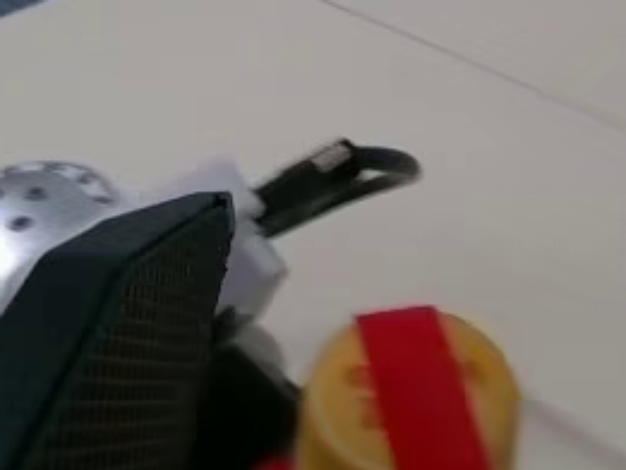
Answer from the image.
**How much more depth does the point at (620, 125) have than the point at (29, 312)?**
36.7 centimeters

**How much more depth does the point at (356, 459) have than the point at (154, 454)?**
3.4 centimeters

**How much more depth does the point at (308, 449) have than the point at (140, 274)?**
4.5 centimeters

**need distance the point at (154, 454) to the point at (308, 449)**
4.5 centimeters

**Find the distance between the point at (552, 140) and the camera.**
44.6 centimeters

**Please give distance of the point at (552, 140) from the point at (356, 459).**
35.5 centimeters

